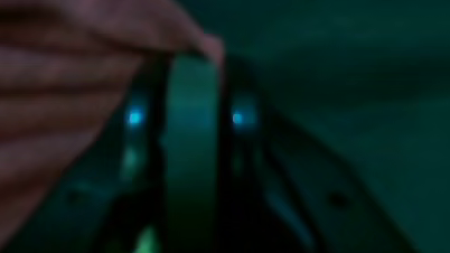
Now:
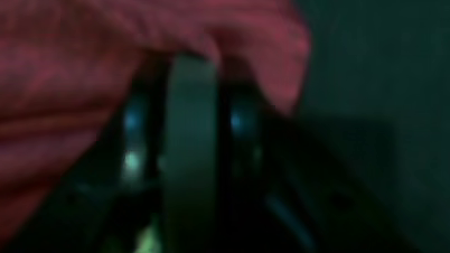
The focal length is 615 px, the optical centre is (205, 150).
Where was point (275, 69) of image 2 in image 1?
out of view
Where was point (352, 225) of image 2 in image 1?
on the gripper
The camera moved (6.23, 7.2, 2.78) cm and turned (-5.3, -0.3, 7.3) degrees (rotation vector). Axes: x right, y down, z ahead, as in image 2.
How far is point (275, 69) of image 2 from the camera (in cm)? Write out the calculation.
In image 1: out of view, so can't triangulate
Estimated depth: about 13.5 cm
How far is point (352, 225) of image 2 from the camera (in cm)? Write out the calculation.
In image 1: it moves with the camera, so can't triangulate
Estimated depth: about 7.3 cm
